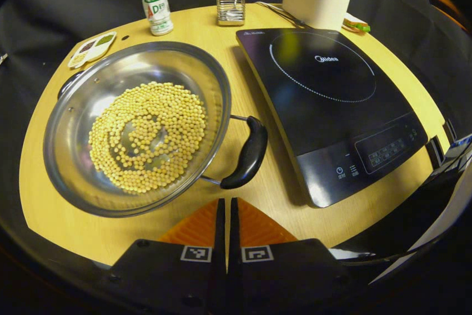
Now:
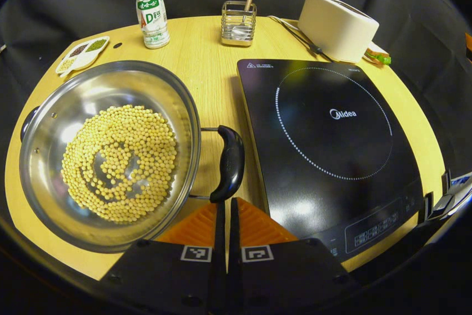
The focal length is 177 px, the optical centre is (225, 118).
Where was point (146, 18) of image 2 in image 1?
[152, 9]
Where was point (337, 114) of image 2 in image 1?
[322, 59]
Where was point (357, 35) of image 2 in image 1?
[333, 8]
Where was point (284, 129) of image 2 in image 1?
[281, 68]
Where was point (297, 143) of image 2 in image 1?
[293, 76]
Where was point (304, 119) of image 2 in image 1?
[295, 62]
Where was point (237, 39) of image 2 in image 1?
[232, 20]
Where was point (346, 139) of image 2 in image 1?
[332, 74]
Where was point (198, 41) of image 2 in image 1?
[198, 26]
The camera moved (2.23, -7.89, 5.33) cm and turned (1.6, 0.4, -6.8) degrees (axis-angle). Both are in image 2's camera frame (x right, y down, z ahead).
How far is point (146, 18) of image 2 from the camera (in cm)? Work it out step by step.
Same point in image 1: (152, 9)
Lens distortion: too large to triangulate
Depth by eye ≈ 30.4 cm
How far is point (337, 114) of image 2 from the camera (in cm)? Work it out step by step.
Same point in image 1: (322, 59)
Lens distortion: too large to triangulate
Depth by eye ≈ 20.1 cm
